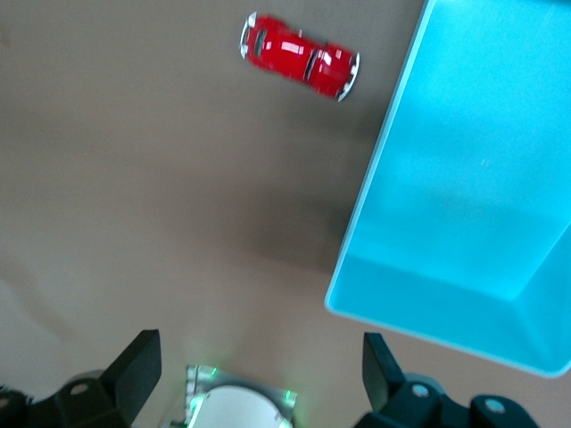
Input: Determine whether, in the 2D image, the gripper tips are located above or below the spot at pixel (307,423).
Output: above
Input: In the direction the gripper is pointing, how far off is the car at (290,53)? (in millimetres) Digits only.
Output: 174
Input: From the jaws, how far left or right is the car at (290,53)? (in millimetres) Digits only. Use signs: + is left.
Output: -15
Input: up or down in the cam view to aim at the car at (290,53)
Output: up
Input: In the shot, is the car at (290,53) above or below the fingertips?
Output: above
